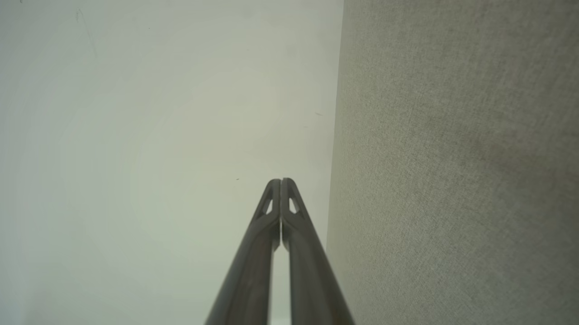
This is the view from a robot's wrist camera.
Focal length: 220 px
How far is pixel (434,204) from where the picture was taken?
A) 0.16 metres B) 0.08 metres C) 0.32 metres D) 0.04 metres

A

If I'm looking through this camera, how far away is pixel (408,67)?
A) 0.06 metres B) 0.04 metres C) 0.18 metres D) 0.10 metres

C

Work out how far pixel (359,179) is from the camera's viewpoint.
A) 0.30 metres B) 0.18 metres

A

Depth to pixel (428,232), please.
A) 0.17 metres B) 0.09 metres

A

Estimate the distance that separates pixel (408,67) and pixel (413,241).
A) 0.15 metres B) 0.26 metres C) 0.47 metres

A

